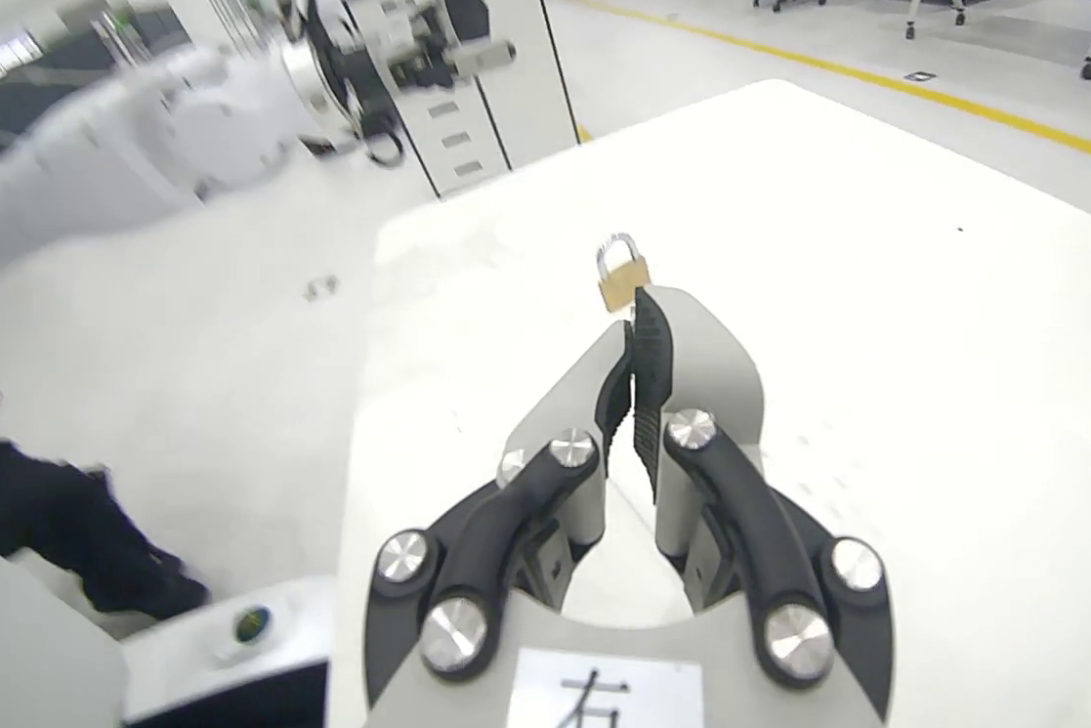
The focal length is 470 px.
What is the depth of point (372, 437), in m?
0.353
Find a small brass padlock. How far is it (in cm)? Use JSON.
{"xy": [618, 282], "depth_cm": 37.4}
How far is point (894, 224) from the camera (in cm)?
37.9
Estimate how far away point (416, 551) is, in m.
0.069
